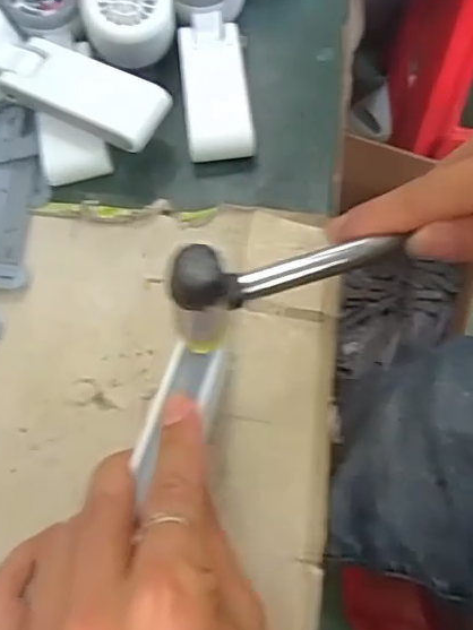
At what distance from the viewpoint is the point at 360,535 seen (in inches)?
21.03

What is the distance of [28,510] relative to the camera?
33.1 centimetres

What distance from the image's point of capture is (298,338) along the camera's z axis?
0.352 metres

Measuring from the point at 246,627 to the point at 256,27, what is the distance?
13.88 inches

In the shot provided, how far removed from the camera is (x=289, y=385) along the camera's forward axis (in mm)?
346

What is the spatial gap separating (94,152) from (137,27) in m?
0.084

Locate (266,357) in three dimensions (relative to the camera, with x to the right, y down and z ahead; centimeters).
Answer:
(1.6, 1.7, 35.1)

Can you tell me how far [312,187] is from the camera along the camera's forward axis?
0.379 meters

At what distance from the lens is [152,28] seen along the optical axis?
37.7cm

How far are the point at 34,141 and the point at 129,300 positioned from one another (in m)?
0.120

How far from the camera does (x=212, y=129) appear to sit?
0.381m

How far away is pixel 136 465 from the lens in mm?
295

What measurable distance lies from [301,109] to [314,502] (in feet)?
0.745

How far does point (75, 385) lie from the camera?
13.82 inches

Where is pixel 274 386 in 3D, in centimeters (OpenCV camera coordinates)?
(2.0, 3.1, 34.7)

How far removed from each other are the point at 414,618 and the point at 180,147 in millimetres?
529

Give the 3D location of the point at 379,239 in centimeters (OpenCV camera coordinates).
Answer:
(6.5, -3.7, 29.0)

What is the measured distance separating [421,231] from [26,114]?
0.852 feet
